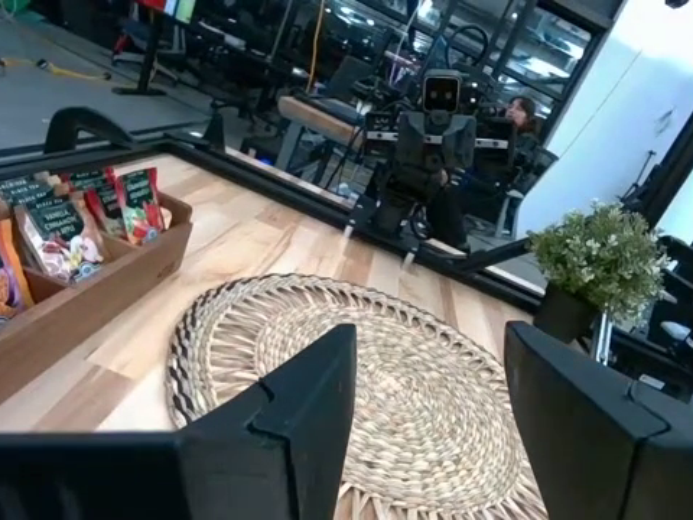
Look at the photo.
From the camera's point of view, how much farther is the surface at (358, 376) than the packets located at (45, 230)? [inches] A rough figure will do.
About 3 inches

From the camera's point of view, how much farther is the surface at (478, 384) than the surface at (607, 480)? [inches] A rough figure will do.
About 15 inches

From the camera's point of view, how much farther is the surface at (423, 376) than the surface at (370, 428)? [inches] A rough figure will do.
About 3 inches

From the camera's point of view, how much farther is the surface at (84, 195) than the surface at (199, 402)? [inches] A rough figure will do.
About 2 inches

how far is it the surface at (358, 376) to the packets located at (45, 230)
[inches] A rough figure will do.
About 9 inches

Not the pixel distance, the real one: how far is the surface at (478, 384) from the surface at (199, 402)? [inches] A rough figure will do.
About 10 inches

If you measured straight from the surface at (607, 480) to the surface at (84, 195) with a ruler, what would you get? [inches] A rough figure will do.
About 15 inches

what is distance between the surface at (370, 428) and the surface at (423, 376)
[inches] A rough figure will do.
About 4 inches

